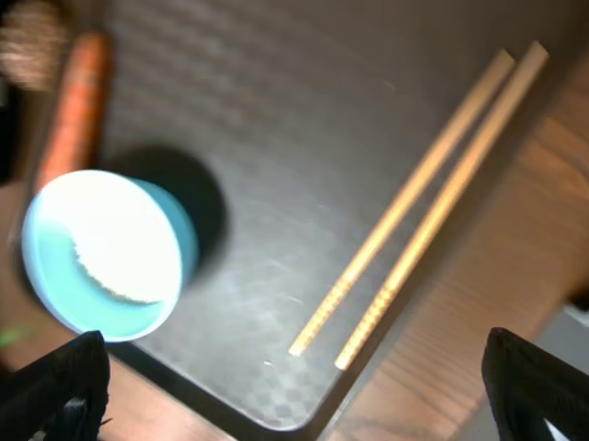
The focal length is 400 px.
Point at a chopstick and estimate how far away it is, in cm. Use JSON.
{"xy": [536, 56], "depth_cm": 22.6}
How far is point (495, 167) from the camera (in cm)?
24.3
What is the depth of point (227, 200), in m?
0.290
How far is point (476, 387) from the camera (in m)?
0.273
